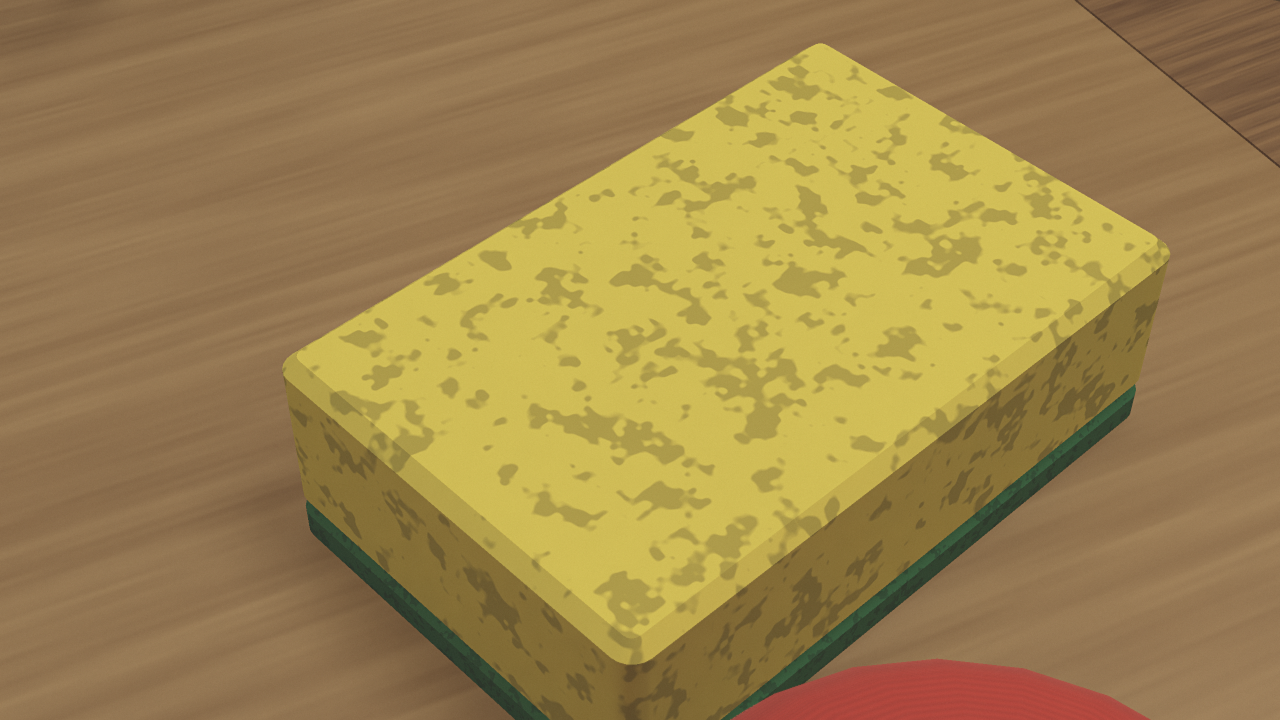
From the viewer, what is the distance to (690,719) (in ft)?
0.766

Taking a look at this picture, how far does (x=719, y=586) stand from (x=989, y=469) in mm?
51

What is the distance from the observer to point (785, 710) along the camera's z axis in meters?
0.178

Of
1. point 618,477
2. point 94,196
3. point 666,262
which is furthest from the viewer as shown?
point 94,196

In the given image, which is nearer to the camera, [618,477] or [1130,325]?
[618,477]

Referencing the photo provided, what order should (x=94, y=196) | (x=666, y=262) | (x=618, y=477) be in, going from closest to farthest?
(x=618, y=477) < (x=666, y=262) < (x=94, y=196)

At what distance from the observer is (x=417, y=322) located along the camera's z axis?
25.3 centimetres

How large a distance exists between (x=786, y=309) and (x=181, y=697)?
9.0 centimetres

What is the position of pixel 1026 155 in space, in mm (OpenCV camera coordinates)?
(63, -34, 329)

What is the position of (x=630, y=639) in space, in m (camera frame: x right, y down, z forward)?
(-0.001, 0.030, 0.217)

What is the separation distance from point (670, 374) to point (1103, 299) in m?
0.058

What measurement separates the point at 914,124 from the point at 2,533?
0.450 ft

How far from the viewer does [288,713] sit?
0.819 feet

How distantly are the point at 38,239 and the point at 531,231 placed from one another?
0.093 m

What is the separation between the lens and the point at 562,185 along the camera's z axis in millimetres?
323

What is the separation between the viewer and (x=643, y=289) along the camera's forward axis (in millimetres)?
257

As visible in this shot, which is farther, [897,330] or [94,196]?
[94,196]

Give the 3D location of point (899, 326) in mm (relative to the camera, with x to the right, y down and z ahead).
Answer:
(33, -4, 252)

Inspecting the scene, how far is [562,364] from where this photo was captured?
0.247m

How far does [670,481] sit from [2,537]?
0.097 m

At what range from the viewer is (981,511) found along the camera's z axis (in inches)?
10.48

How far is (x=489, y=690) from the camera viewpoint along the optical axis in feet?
0.819
